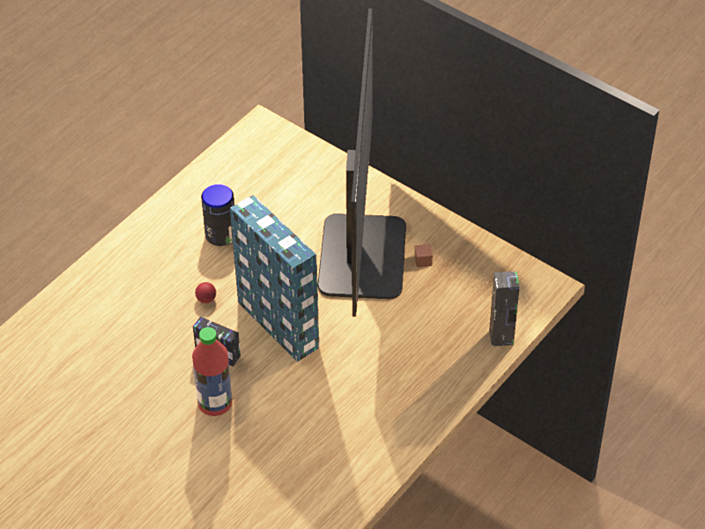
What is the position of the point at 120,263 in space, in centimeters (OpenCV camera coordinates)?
(-47.1, -0.3, 361.0)

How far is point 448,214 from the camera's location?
12.117 feet

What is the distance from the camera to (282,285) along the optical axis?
3.31 meters

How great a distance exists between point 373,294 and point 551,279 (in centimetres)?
36.1

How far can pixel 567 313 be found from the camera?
155.50 inches

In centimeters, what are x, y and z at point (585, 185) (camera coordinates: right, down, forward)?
(47.7, -16.1, 363.8)

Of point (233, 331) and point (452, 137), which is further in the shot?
point (452, 137)

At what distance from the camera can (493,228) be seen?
3932 millimetres

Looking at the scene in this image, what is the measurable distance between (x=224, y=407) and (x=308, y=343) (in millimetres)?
211

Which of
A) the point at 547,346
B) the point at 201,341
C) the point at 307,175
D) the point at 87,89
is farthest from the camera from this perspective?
the point at 87,89

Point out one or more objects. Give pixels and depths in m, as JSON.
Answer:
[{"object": "ball", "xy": [205, 292], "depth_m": 3.509}, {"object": "can", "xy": [218, 213], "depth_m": 3.561}]

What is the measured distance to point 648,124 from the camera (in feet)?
11.18

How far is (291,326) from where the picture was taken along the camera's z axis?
3377 millimetres

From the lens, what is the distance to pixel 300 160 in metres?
3.80

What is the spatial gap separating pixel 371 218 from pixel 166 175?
1.45 metres

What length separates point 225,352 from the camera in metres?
3.26

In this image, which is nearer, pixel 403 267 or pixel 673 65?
pixel 403 267

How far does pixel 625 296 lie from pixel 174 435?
1.06m
